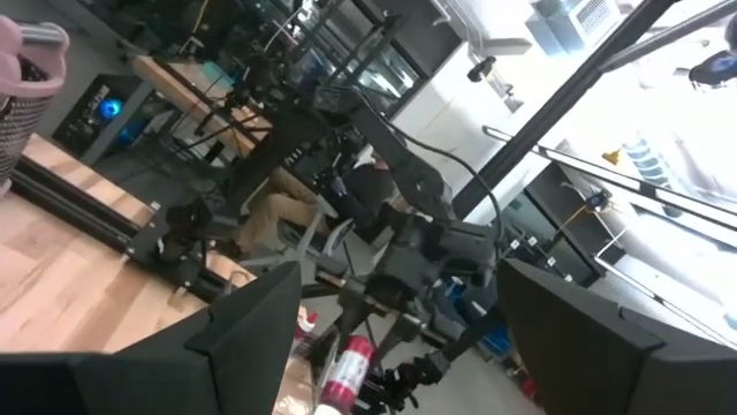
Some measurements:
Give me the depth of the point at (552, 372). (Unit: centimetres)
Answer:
The point at (552, 372) sits about 8.1 centimetres away.
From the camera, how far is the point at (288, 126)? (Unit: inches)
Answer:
23.7 inches, roughly.
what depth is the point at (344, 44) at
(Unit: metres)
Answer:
About 4.102 metres from the camera.
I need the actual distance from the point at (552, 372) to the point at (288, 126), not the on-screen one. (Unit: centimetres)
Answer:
Straight line: 57.4 centimetres.
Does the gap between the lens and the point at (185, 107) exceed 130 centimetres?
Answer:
Yes
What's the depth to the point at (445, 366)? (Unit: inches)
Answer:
34.9 inches, roughly.
